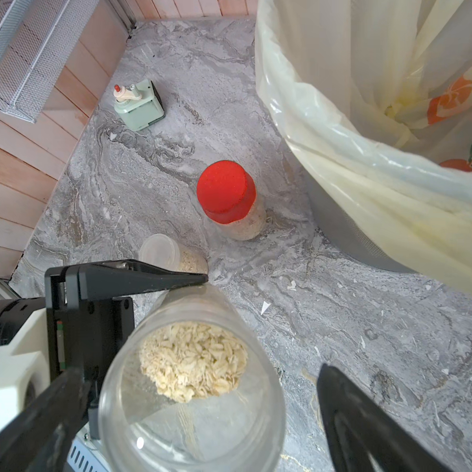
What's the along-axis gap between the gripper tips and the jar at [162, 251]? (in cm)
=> That'd be 23.3 centimeters.
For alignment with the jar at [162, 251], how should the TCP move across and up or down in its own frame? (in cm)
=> Move the gripper 5.6 centimeters left and 8.5 centimeters down.
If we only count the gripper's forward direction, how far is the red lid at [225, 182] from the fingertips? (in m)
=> Roughly 0.245 meters ahead of the tips.
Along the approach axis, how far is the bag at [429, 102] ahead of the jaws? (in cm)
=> The bag at [429, 102]: 28.2 centimeters.
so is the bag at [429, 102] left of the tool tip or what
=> no
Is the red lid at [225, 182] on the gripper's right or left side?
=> It's right for the red lid at [225, 182].
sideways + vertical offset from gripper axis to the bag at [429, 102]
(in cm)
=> Aligning the claw with the bag at [429, 102] in the end effector's frame takes 26.5 centimeters right and 7.7 centimeters up.
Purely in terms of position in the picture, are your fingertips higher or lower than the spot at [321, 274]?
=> In the picture, the fingertips appear lower than the spot at [321, 274].
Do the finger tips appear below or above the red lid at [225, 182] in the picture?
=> The finger tips appear below the red lid at [225, 182] in the picture.
